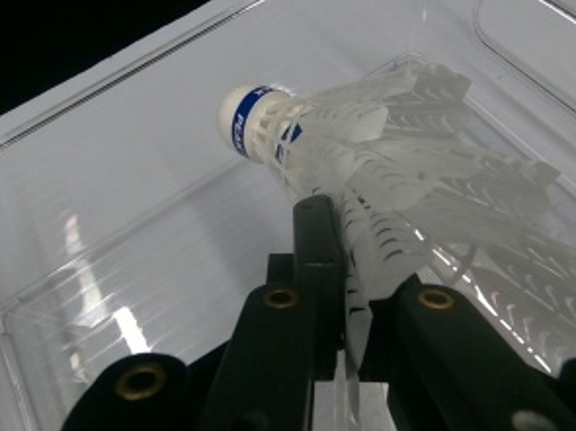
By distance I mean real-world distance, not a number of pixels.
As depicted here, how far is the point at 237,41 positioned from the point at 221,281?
15.4 cm

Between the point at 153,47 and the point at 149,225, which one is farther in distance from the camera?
the point at 153,47

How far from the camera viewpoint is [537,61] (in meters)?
0.22

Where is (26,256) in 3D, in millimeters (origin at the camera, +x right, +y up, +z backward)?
(-132, -21, -217)

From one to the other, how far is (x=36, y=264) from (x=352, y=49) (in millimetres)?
206

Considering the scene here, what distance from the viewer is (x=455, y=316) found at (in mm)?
68

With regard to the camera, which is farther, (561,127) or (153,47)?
(153,47)

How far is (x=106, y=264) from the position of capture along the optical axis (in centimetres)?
20.7

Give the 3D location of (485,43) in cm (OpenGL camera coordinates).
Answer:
(11.0, 9.6, -23.4)

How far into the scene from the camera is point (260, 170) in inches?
8.56

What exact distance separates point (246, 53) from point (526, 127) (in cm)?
16.1

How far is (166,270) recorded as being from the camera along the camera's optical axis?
0.20 metres

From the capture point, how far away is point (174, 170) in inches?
8.92

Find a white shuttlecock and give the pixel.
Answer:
[393, 172]

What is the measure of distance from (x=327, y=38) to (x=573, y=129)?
14.2 centimetres

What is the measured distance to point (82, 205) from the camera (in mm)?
226

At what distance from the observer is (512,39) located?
231 millimetres

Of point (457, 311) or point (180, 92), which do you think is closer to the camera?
point (457, 311)
